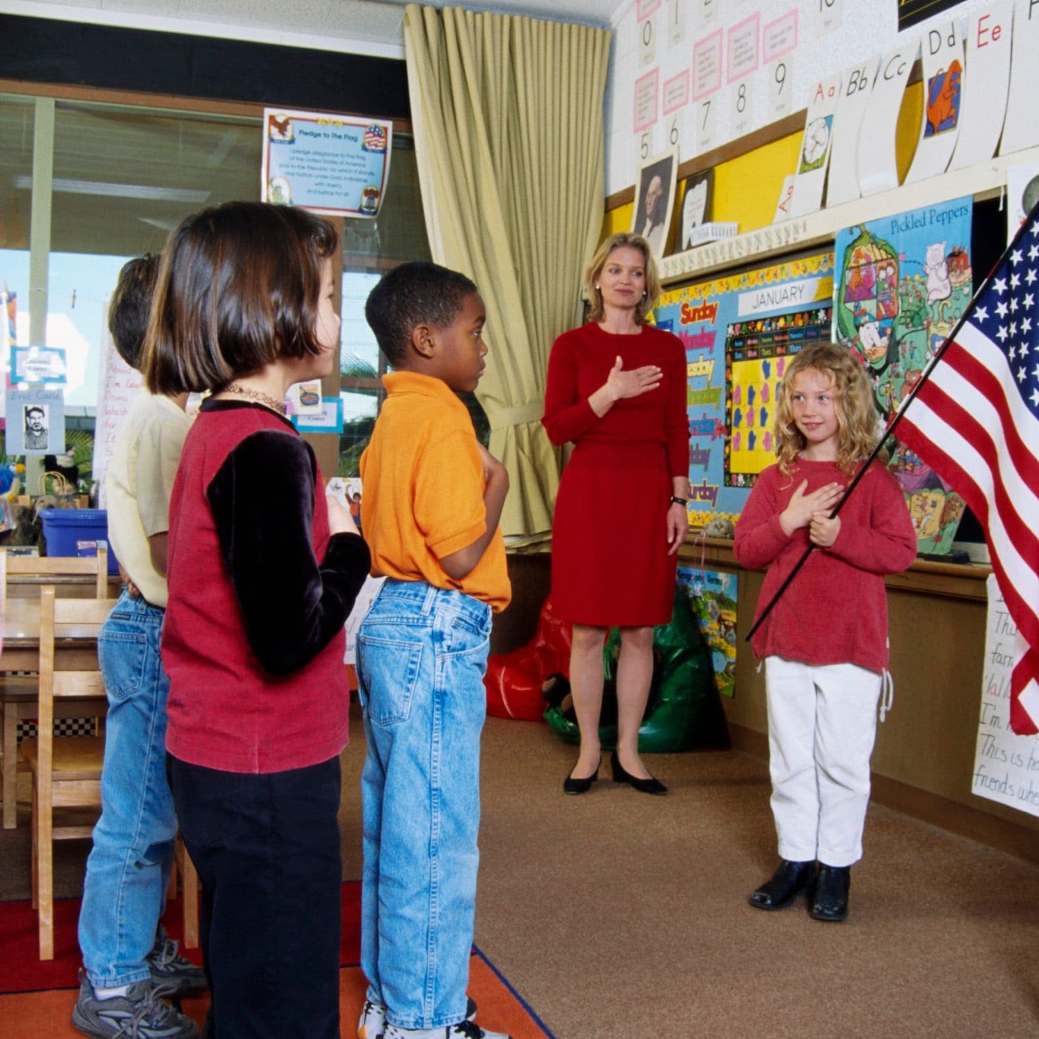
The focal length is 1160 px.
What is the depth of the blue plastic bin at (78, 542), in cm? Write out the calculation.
Edge pixels: (44, 552), (114, 552)
Physical span ≈ 23.3 cm
Apparent span = 114 - 44 = 70 px
Distance from the camera = focal length × physical span / apparent span = 1160 × 23.3 / 70 = 386.1 cm
